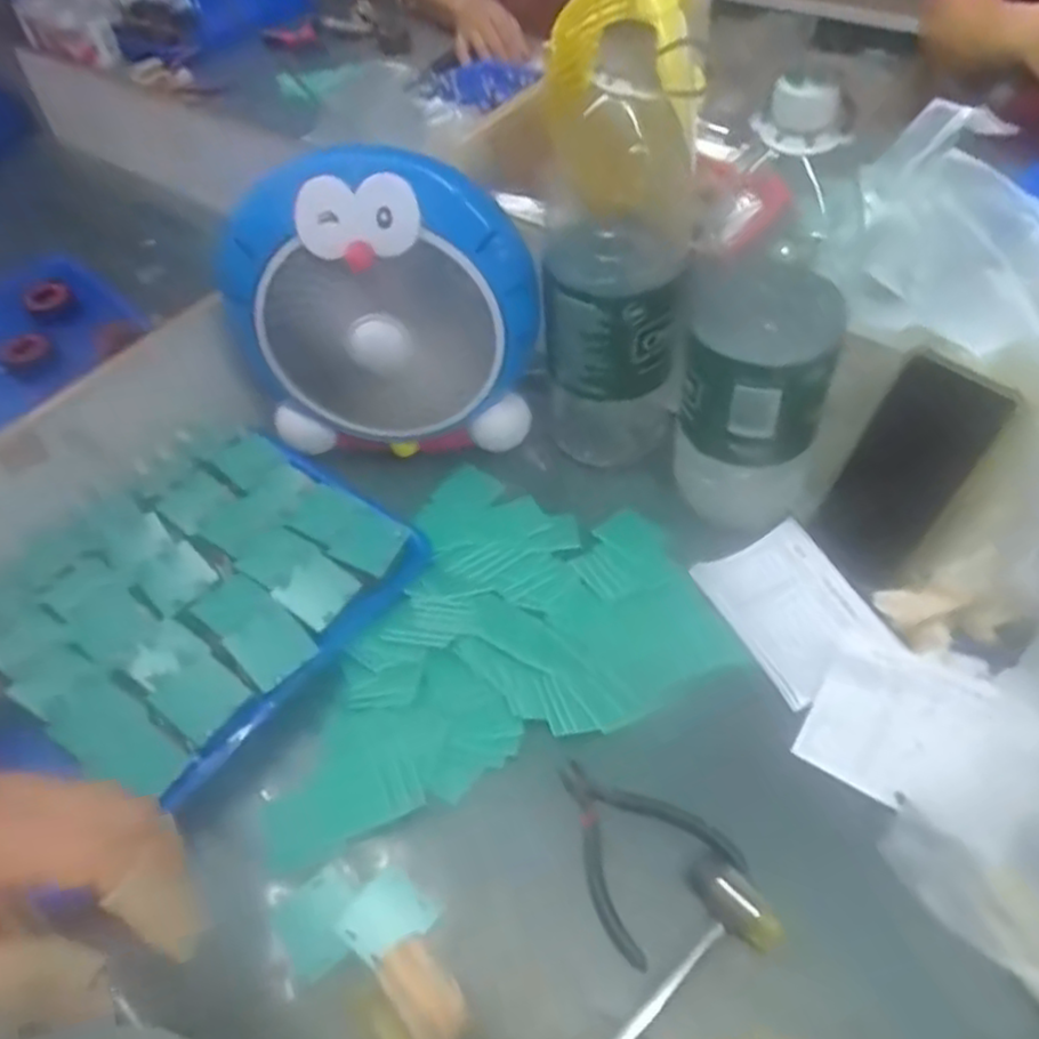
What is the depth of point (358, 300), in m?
0.59
